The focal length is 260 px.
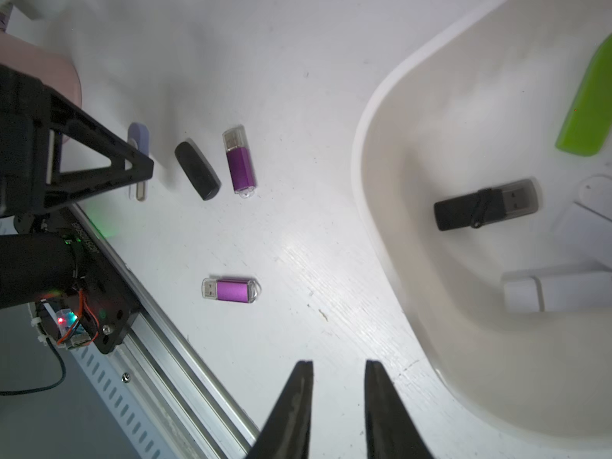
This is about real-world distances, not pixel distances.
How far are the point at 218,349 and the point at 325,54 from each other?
0.792ft

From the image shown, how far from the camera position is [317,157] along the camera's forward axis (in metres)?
0.19

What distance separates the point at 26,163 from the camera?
14.7 cm

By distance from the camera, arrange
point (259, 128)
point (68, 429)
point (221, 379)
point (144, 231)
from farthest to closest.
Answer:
point (68, 429) → point (144, 231) → point (221, 379) → point (259, 128)

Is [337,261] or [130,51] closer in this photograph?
[337,261]

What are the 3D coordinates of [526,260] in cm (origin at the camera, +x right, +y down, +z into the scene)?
(13.2, 1.7, 14.3)

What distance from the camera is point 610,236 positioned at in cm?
12.5

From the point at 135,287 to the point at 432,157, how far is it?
292 mm

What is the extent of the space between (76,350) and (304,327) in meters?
0.28

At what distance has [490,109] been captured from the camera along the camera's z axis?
14.6 cm

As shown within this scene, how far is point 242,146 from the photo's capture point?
0.21m

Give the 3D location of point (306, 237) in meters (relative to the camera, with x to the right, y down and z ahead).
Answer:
(0.002, 0.005, 0.200)

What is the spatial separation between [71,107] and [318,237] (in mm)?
165

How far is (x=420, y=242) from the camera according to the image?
167 millimetres

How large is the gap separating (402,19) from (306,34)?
68mm

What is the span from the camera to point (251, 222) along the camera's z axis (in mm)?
220

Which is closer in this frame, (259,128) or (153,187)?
(259,128)

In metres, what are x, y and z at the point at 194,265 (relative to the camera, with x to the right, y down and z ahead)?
(-0.099, 0.030, 0.246)

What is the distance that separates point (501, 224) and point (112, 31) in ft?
1.22

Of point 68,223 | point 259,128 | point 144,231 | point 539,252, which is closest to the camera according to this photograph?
point 539,252

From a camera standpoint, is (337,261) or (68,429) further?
(68,429)

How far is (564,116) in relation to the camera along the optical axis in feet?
0.43

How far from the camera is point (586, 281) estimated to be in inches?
5.13
